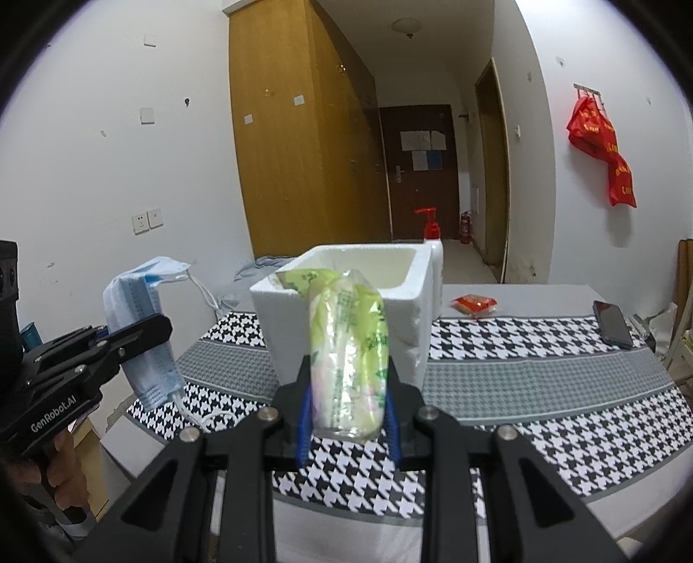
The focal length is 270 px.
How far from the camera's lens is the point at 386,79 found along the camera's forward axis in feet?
9.50

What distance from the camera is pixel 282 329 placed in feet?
0.91

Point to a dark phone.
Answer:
(613, 325)

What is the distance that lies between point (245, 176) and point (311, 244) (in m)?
0.64

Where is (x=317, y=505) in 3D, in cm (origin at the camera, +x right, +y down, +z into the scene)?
(-2.8, 20.1, 19.4)

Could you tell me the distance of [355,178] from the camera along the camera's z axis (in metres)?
2.05

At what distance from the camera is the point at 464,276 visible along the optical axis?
2.50m

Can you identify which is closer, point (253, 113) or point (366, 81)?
point (253, 113)

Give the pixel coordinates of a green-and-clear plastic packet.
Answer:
(351, 351)

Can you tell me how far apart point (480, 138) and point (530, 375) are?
9.589ft

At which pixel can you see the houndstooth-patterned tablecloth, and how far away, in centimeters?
(542, 425), 22.3 centimeters

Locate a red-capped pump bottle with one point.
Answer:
(433,256)

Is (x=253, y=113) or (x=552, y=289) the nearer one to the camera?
(x=552, y=289)

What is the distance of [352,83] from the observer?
6.140 feet

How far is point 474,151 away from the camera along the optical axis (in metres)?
2.65

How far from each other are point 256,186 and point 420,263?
1.54m

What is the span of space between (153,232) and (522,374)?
136.8cm

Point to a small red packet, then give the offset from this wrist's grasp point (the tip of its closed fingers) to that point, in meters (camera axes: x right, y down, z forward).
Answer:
[474,304], offset (0.239, -0.018, 0.330)

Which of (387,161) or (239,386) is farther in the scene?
(387,161)

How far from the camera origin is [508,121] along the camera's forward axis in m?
1.39

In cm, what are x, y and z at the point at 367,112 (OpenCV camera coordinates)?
(22.7, -204.6, 246.2)

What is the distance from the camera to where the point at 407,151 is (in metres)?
3.35
